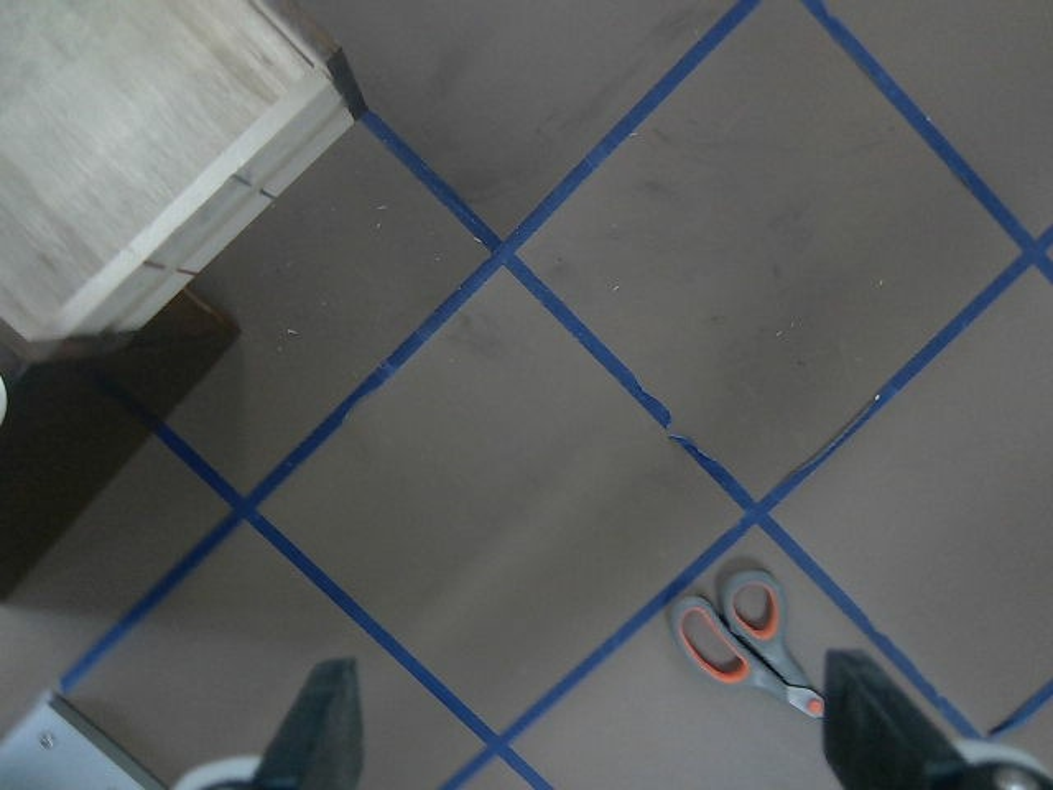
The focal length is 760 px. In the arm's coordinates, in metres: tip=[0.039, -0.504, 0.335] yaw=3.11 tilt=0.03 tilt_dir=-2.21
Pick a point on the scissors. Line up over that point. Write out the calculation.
Scissors: at (762, 662)
Where the gripper would land: (543, 444)
Gap right in the image ~ 0.146 m
Gap up in the image ~ -0.153 m
Image right, in the arm's axes = (cos(yaw), sin(yaw)) = (cos(3.11), sin(3.11)) = (-1.000, 0.032)
Image up, in the arm's axes = (-sin(yaw), cos(yaw)) = (-0.032, -1.000)
Move = gap right * image right + gap up * image up = 0.146 * (-1.000, 0.032) + (-0.153) * (-0.032, -1.000) = (-0.141, 0.158) m
New position = tip + move = (0.039, -0.504) + (-0.141, 0.158) = (-0.102, -0.346) m
Distance to move = sqrt((-0.141)**2 + 0.158**2) = 0.212 m
Already lined up (within 0.02 m)? 0.212 >= 0.02, so no
